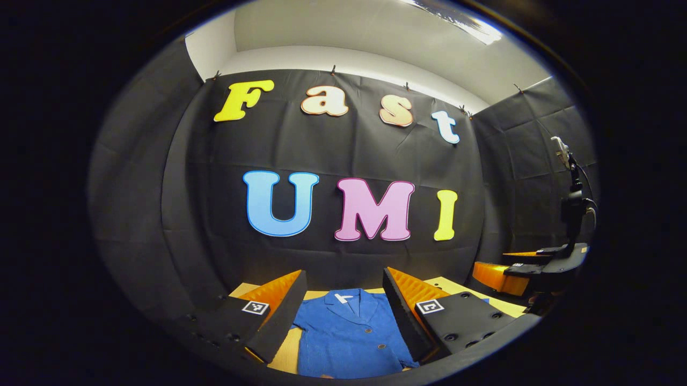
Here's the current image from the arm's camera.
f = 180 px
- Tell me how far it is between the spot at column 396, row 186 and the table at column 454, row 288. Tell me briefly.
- They're about 743 mm apart.
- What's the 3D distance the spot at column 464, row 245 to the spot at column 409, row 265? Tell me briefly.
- Around 412 mm.
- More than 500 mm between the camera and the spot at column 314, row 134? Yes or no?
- yes
